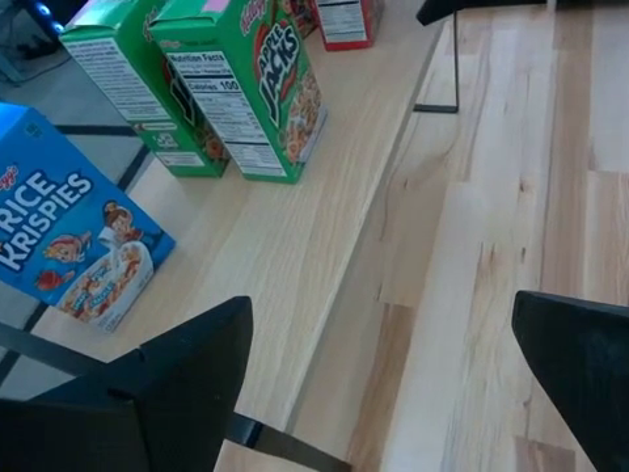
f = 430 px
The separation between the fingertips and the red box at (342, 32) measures 0.310 m.
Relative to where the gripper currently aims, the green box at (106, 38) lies 0.138 m left and 0.080 m up.
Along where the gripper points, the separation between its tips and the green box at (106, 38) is 0.154 m.
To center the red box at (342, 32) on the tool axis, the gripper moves 0.011 m left and 0.098 m up.
